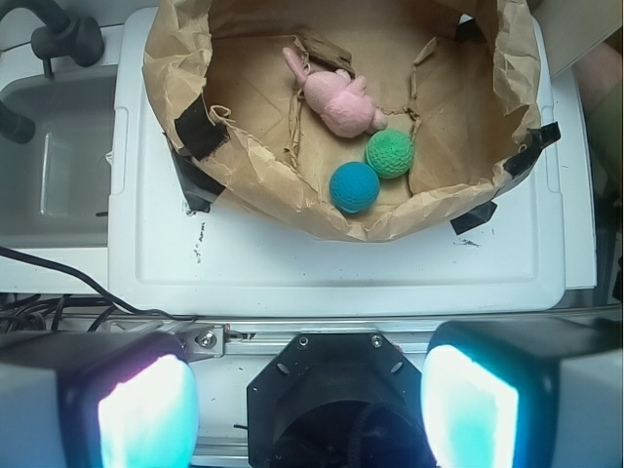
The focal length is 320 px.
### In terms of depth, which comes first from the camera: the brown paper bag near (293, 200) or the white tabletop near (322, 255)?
the brown paper bag

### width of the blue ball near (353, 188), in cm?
4.0 cm

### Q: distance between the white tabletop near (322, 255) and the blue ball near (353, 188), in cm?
6.5 cm

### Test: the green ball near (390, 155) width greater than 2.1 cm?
yes

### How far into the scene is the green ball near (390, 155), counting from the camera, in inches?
9.9 in

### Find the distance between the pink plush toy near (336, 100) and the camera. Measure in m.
0.254 m

